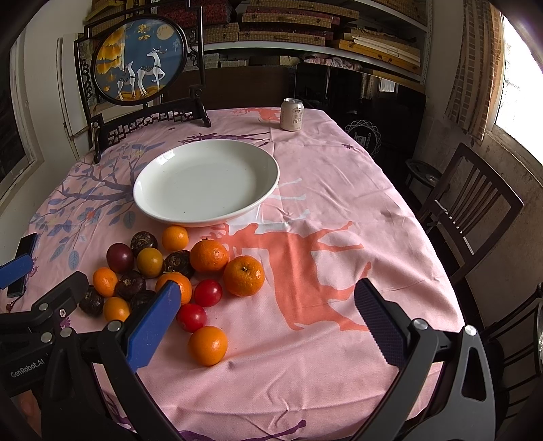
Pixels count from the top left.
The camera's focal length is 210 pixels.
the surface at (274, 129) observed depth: 56.7 cm.
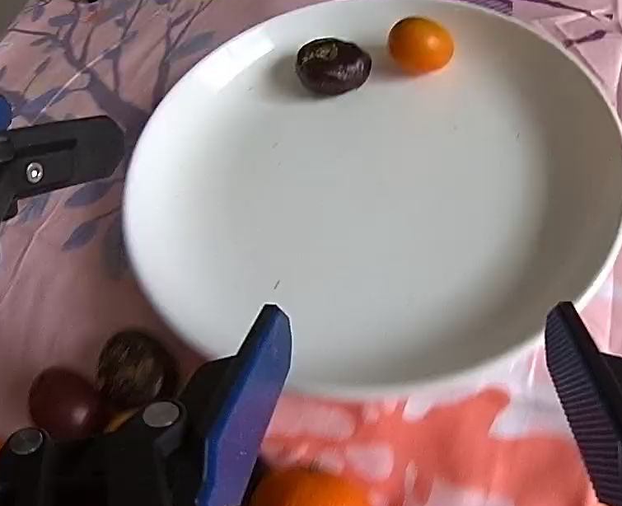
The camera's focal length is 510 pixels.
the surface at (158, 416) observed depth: 8.6 cm.
